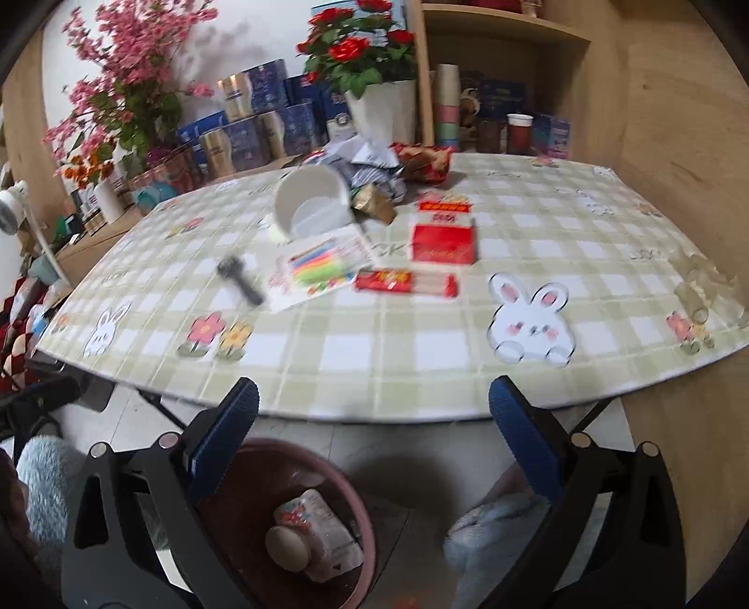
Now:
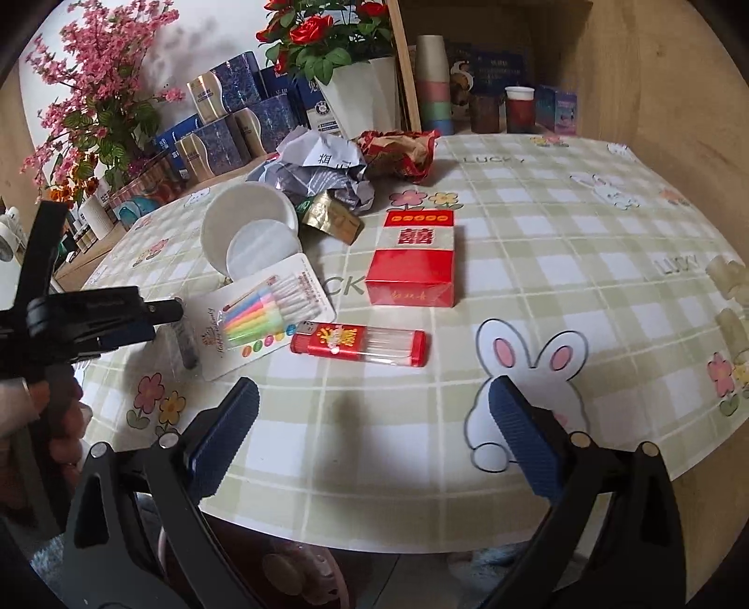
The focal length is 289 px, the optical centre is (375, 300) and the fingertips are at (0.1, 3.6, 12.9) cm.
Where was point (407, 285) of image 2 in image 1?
[441, 247]
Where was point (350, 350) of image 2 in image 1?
[402, 286]
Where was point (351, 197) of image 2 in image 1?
[390, 190]
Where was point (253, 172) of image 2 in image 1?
[307, 162]
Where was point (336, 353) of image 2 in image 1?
[391, 289]
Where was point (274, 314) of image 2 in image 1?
[337, 263]
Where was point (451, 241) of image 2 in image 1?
[469, 223]
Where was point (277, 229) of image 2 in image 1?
[335, 205]
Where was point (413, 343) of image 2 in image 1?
[448, 282]
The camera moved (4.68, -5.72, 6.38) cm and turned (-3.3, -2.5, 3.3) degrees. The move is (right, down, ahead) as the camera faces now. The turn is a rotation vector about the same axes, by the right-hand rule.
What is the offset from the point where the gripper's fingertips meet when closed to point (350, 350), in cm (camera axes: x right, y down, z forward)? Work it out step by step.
Match in image 1: (402, 286)
Lens distortion: small
Corrected for the turn = (402, 286) rotated by (3.3, 2.5, -3.3) degrees = (414, 267)
Disparity in y = 267 − 350 = -83 px
Pixels from centre = 267 − 300 = -33 px
Depth = (focal length × move down − pixels from centre × move ahead) / disparity = (289 × (-5.72) − (-33) × 6.38) / (-83) = (-1653.08 − (-210.54)) / (-83) = -1442.54 / (-83) = 17.4 cm
Right of the camera = (x − centre x) × depth / focal length = (350 − 375) × 17.4 / 289 = -1.5 cm
Down from the camera = (y − centre y) × depth / focal length = (350 − 300) × 17.4 / 289 = 3.0 cm
From the fingertips = (right, down, depth) − fingertips = (-1.5, 3.0, 17.4) − (0.1, 3.6, 12.9) = (-1.6, -0.6, 4.5) cm
Between the fingers? no
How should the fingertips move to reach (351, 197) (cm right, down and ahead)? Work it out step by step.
Match in image 1: (390, 190)
Lens distortion: small
Corrected for the turn = (390, 190) rotated by (3.3, 2.5, -3.3) degrees = (396, 169)
Disparity in x = 396 − 351 = 45 px
Pixels from centre = 396 − 375 = 21 px
Depth = (focal length × move right − pixels from centre × move ahead) / disparity = (289 × 4.68 − 21 × 6.38) / 45 = (1352.52 − 133.98) / 45 = 1218.54 / 45 = 27.1 cm
Right of the camera ≈ -2.3 cm
Down from the camera ≈ -10.0 cm
From the fingertips = (right, down, depth) − fingertips = (-2.3, -10.0, 27.1) − (0.1, 3.6, 12.9) = (-2.4, -13.6, 14.2) cm
Between the fingers? no
